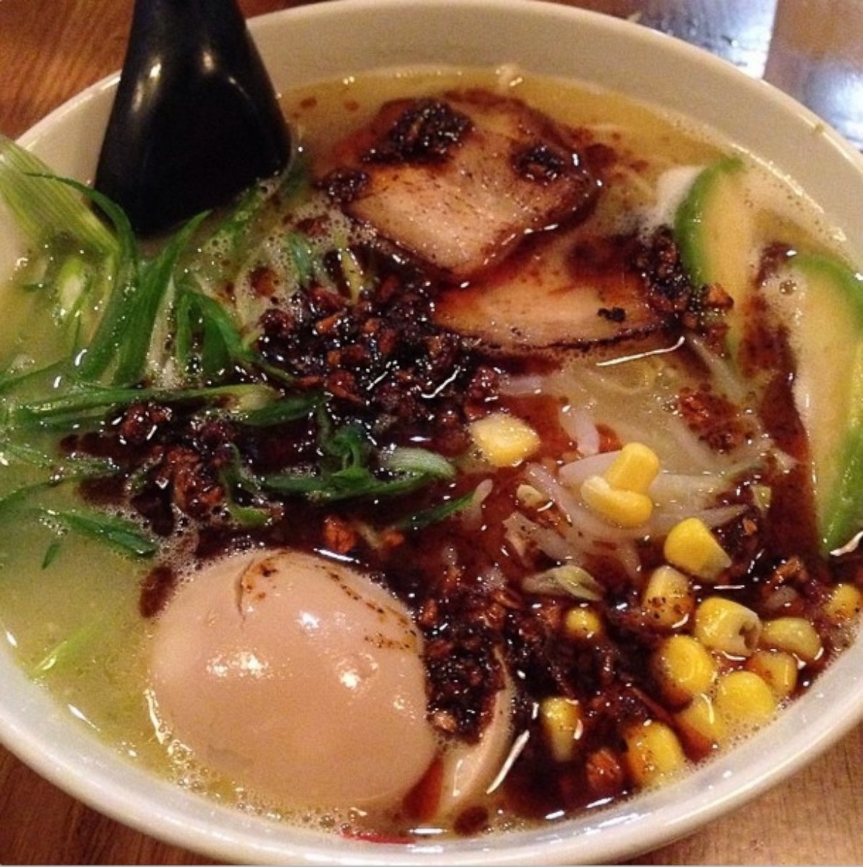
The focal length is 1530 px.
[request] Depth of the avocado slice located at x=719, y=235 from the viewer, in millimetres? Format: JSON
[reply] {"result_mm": 313}
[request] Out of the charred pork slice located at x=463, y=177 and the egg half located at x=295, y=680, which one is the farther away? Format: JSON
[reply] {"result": "charred pork slice"}
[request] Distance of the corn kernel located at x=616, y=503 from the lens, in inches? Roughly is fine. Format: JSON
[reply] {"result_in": 11}
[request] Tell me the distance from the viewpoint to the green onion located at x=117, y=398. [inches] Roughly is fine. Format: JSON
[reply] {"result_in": 11}
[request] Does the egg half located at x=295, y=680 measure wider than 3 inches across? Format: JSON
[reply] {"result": false}
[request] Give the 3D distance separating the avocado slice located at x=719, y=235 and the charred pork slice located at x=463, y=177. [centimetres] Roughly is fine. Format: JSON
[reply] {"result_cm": 6}
